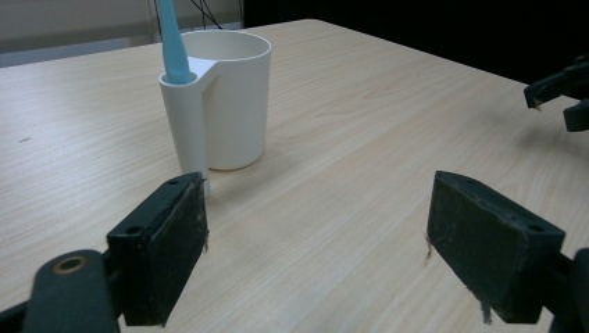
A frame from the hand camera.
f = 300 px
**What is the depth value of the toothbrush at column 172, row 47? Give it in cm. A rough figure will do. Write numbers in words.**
Fifteen centimetres

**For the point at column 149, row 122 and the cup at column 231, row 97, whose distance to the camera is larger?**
The point at column 149, row 122

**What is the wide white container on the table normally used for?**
Holding liquids or small items

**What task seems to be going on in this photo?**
A robot seems to be handling a slim light-blue object and a white holder on a table.

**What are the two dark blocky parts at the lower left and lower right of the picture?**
The gripper's fingers

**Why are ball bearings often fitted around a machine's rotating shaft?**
They reduce friction so the shaft can turn smoothly while being supported.

